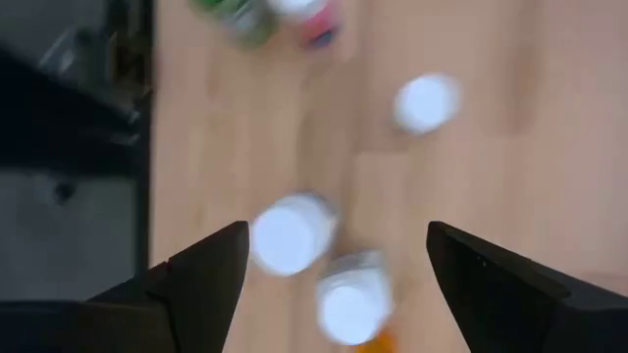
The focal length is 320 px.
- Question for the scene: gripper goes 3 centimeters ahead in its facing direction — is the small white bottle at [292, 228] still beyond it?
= Yes.
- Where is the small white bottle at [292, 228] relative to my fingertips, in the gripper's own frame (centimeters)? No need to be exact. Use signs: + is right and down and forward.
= [-2, 4, 7]
